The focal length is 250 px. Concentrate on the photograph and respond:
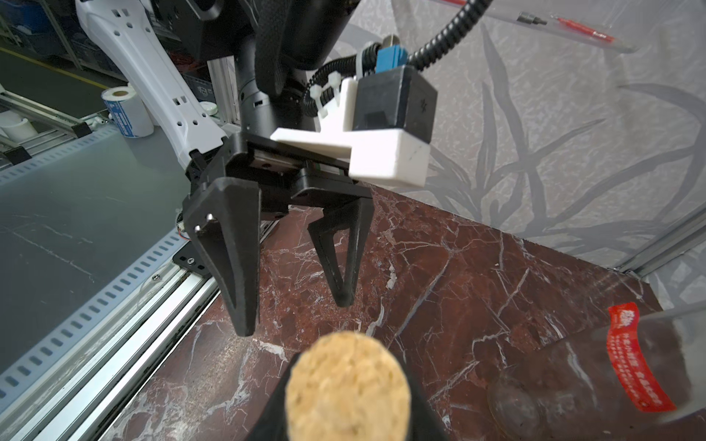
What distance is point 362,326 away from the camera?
14.32 inches

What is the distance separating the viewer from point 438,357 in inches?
13.68

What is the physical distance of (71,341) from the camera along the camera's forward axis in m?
0.31

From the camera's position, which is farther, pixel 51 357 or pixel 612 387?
pixel 51 357

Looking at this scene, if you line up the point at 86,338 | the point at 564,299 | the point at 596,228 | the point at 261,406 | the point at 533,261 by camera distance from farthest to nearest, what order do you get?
the point at 596,228
the point at 533,261
the point at 564,299
the point at 86,338
the point at 261,406

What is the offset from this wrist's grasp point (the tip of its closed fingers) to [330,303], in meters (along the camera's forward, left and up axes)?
(0.287, 0.023, -0.066)

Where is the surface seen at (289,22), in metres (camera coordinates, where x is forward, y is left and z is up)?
(0.145, 0.033, 0.109)

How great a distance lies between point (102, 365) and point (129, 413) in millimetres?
74

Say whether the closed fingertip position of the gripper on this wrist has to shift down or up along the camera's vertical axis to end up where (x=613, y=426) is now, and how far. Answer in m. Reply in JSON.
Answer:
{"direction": "down", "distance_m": 0.103}

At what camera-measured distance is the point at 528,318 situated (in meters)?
0.40

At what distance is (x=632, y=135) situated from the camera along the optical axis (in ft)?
1.36

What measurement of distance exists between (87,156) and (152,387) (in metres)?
0.51

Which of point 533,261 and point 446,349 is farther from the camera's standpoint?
point 533,261

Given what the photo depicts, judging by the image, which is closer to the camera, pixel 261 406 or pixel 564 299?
pixel 261 406

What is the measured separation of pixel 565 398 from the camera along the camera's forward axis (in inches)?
8.89

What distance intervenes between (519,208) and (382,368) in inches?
24.48

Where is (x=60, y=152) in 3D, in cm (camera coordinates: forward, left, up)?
(52.1, 60.0, 13.7)

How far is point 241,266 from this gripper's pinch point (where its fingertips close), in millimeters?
70

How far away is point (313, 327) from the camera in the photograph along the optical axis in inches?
13.97

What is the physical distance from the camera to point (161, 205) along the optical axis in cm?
46.5

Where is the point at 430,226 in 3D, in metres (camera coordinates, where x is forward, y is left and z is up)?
(0.517, -0.178, -0.008)

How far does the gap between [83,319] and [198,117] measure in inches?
11.40

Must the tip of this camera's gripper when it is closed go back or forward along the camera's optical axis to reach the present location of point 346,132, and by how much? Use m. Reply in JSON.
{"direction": "forward", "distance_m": 0.027}

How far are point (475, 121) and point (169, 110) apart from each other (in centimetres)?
51.4

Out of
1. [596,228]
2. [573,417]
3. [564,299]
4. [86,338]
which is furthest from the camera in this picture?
[596,228]

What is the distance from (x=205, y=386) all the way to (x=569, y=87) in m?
0.68

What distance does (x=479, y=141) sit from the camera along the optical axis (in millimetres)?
510
